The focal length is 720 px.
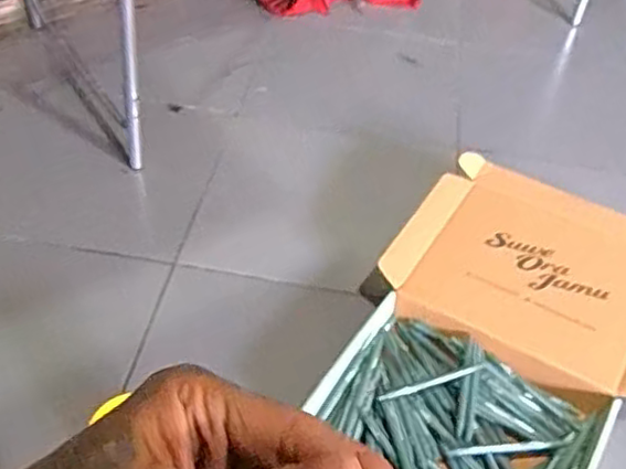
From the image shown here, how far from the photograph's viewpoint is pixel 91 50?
1.495 meters

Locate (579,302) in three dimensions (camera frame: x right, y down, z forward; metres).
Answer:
(0.342, 0.089, 0.927)

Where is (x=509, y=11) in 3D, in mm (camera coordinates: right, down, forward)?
(416, -468, 1570)

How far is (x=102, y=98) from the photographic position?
1.230 meters

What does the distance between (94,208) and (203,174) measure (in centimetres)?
18.4

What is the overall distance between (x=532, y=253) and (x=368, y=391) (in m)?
0.314

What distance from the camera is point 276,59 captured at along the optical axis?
1.433m

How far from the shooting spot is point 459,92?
1.397 metres

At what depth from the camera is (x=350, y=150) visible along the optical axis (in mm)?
1217

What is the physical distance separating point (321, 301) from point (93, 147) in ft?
1.569

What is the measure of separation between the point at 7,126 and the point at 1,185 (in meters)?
0.161

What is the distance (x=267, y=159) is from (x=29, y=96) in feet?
1.453

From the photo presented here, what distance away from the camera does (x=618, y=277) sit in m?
0.950

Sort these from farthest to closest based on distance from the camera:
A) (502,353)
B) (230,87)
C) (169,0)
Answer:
(169,0)
(230,87)
(502,353)

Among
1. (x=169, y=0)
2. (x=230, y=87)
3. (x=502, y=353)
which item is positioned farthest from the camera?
(x=169, y=0)

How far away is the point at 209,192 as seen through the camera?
1.132 metres

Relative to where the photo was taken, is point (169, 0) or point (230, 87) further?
point (169, 0)

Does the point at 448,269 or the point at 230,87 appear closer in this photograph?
the point at 448,269

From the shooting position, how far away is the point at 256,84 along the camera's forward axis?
4.483 feet

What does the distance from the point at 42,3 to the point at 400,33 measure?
2.365 ft

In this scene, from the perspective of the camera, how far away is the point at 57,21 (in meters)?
1.479

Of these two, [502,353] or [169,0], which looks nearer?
[502,353]

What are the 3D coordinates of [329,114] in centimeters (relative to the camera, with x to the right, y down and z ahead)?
(2.9, -21.2, 130.5)
